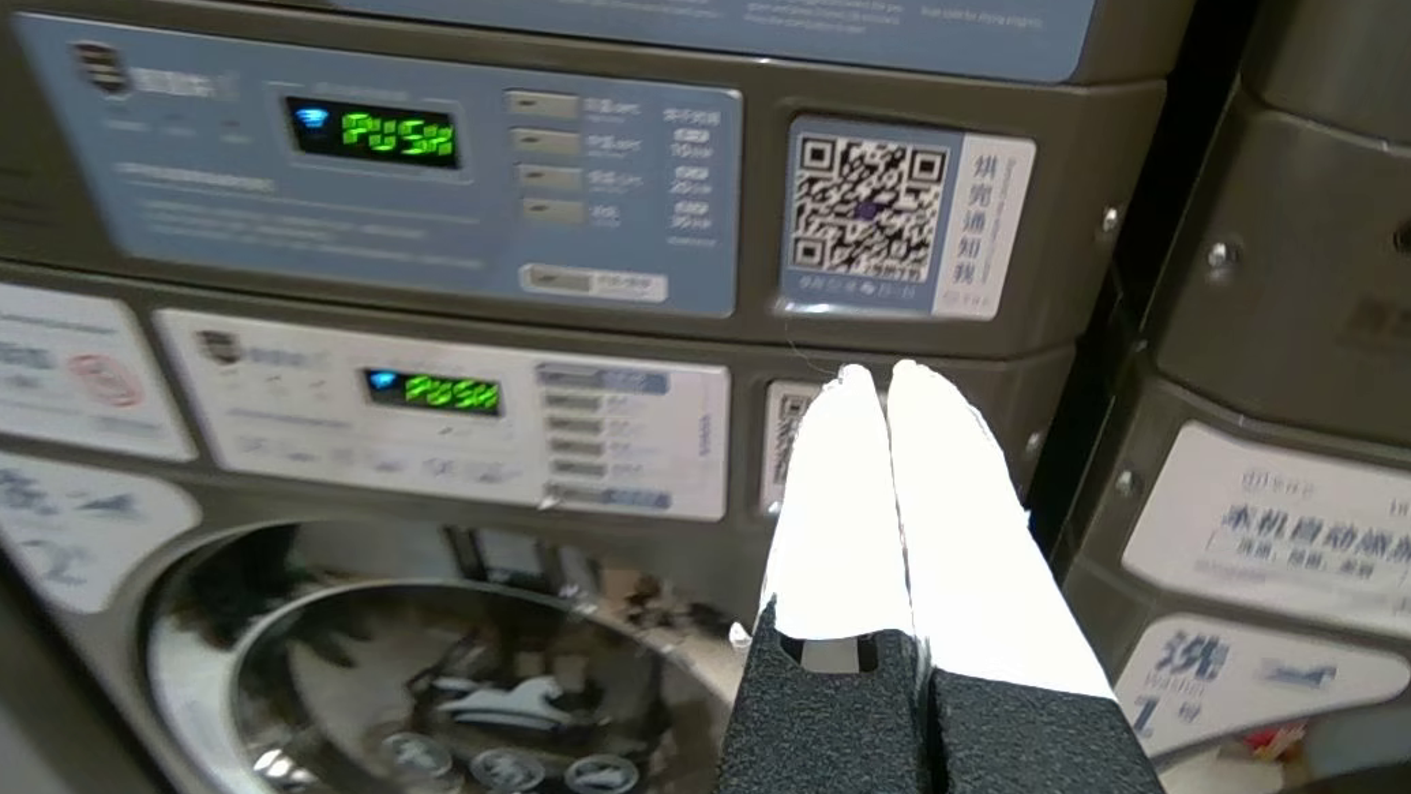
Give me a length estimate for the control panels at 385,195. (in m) ~0.292 m.
